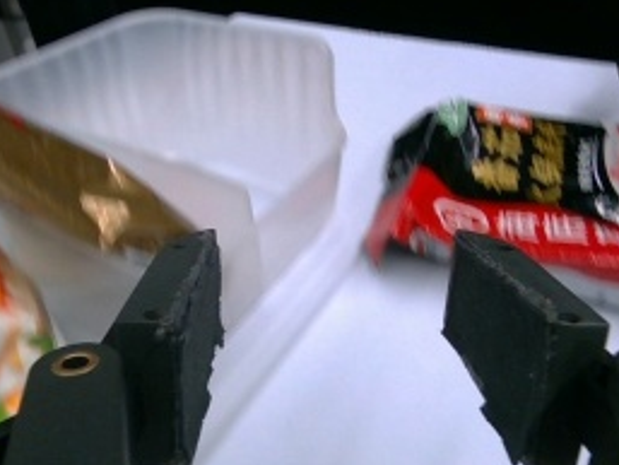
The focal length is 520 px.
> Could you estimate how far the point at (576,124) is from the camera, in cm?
~31.9 centimetres
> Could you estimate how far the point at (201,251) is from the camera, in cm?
~9.4 centimetres
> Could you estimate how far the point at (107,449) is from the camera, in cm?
~5.2 centimetres
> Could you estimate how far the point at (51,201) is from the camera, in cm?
~16.0 centimetres
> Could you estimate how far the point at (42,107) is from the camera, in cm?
~25.6 centimetres
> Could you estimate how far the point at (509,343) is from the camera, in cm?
~8.1 centimetres
